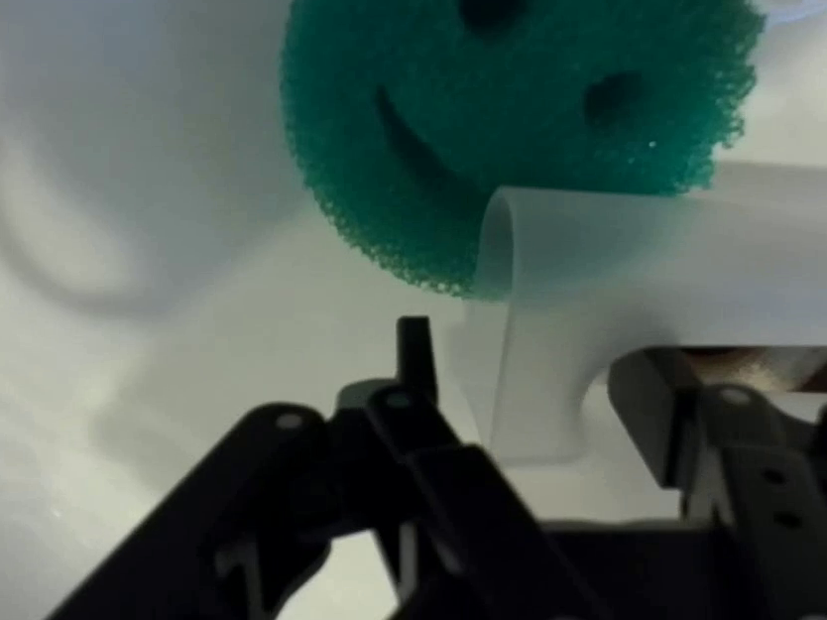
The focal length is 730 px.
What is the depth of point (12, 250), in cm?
19.0
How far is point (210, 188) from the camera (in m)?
0.186
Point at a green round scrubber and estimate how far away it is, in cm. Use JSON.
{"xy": [520, 43], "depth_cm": 14.0}
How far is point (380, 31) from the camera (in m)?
0.137
